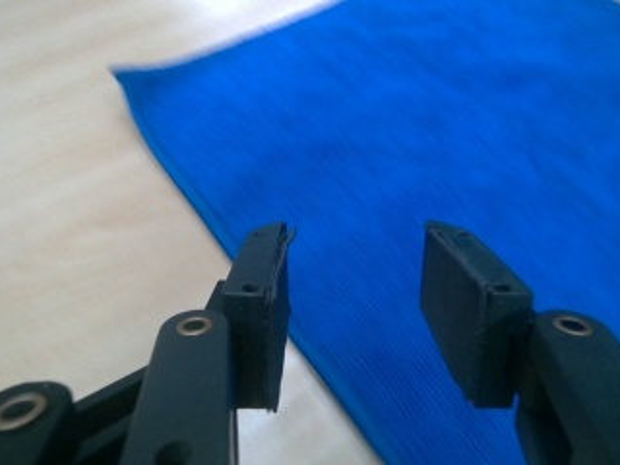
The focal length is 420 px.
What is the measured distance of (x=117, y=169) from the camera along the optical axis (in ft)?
0.660

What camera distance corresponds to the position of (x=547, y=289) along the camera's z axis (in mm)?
162

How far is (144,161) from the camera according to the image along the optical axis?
0.204 meters

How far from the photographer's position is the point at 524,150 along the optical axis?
20.1 centimetres

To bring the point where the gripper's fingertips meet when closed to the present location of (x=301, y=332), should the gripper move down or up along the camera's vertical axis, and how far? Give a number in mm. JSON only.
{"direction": "down", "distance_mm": 30}

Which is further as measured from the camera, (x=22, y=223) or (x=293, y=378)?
(x=22, y=223)

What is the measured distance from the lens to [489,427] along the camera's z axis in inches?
5.36

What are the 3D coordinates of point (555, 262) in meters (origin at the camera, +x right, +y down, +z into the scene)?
(0.099, 0.012, 0.168)

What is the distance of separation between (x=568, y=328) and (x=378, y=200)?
0.127 metres

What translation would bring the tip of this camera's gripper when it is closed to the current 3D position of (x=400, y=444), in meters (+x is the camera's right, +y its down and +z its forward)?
(0.019, 0.061, 0.022)

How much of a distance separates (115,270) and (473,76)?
0.207 m

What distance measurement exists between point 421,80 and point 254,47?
10.0cm

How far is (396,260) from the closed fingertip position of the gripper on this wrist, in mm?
62

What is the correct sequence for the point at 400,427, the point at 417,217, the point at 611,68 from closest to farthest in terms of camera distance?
the point at 400,427 < the point at 417,217 < the point at 611,68

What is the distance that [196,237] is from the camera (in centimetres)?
18.0

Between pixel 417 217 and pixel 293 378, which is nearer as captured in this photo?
pixel 293 378

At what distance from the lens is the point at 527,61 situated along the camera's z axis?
239mm

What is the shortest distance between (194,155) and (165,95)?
0.159 ft

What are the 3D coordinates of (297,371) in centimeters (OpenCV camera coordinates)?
(-0.4, 4.9, 14.9)

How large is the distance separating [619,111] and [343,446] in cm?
21.5

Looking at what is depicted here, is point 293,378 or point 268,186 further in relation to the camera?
point 268,186

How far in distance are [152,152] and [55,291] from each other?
7.8 centimetres

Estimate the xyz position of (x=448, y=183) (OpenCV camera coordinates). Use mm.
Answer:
(63, -23, 191)

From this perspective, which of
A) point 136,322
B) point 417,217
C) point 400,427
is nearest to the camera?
point 400,427

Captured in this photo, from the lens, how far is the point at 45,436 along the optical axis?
0.051 m

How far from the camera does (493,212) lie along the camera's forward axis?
182mm

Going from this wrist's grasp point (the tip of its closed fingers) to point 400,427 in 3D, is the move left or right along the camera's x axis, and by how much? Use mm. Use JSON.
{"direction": "right", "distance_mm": 19}
